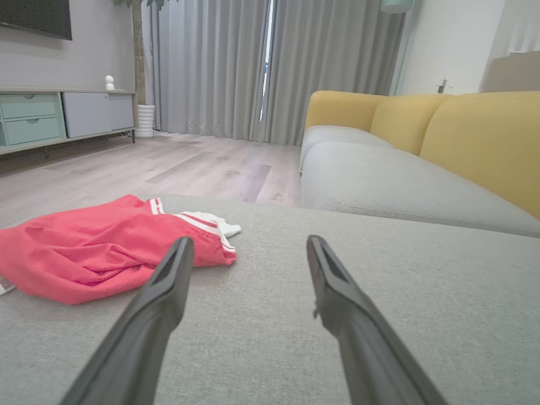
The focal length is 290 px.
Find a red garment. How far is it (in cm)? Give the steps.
Position in the image: (78, 255)
Opposite edges: (1, 274), (210, 222)
Size in pixels = √((210 - 1)² + (274 - 222)²) = 215 px
Physical size ≈ 20.0 cm
Depth = focal length × physical size / size in pixels = 290 × 20.0 / 215 = 27.0 cm
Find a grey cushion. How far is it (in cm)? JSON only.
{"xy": [371, 181], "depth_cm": 78.2}
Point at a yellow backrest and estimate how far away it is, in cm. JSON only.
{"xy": [526, 141], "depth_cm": 82.3}
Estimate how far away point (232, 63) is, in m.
3.484
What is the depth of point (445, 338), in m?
0.237
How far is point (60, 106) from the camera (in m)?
1.938
